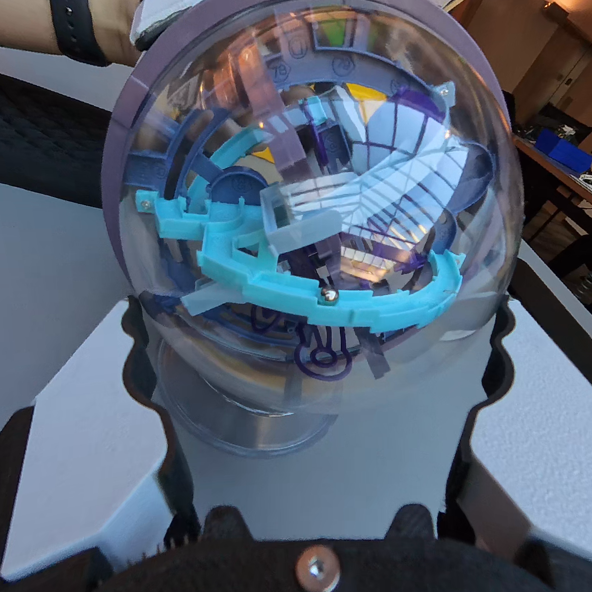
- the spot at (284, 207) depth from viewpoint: 10.4 cm
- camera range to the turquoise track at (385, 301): 10.1 cm
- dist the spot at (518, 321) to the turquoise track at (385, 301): 4.0 cm
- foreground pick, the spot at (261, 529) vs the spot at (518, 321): the spot at (518, 321)
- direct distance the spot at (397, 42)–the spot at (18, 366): 19.8 cm
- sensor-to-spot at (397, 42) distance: 10.5 cm
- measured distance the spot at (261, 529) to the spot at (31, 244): 20.4 cm
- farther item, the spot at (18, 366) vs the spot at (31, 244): the spot at (31, 244)
